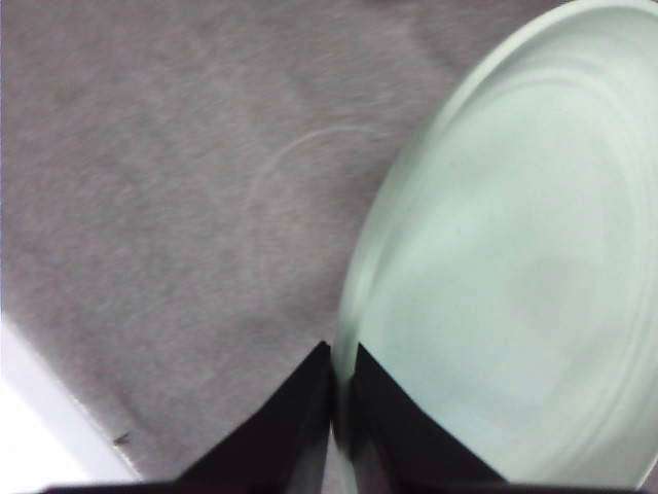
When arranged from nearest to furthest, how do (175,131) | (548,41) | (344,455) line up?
(344,455) < (548,41) < (175,131)

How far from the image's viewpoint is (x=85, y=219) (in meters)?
0.217

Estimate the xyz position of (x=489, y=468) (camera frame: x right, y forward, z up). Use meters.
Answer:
(0.023, 0.070, -0.034)

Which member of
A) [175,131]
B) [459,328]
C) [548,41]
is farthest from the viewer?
[175,131]

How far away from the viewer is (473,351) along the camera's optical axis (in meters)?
0.157

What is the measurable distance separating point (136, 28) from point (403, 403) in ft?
0.682

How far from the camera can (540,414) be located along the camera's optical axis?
0.175 meters

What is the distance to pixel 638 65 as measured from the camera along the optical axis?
14.7cm

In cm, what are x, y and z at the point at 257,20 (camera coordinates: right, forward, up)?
(-3.9, 22.5, 10.9)

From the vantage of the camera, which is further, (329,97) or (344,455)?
(329,97)

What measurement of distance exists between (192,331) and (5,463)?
0.105m

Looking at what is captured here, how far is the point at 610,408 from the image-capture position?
187 mm

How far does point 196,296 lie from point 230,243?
32 mm

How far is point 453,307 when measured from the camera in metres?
0.149

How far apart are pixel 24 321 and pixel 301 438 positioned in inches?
7.69

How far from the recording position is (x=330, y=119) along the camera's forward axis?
0.237 m

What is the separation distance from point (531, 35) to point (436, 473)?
0.330ft

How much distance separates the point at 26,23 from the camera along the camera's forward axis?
0.665ft

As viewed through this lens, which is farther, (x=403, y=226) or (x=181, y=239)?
(x=181, y=239)

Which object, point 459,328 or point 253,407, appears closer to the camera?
point 459,328

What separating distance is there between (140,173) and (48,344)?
0.091 m

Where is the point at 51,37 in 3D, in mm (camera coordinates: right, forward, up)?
(-127, 206, 92)

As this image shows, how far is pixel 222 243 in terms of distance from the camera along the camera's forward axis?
0.759ft
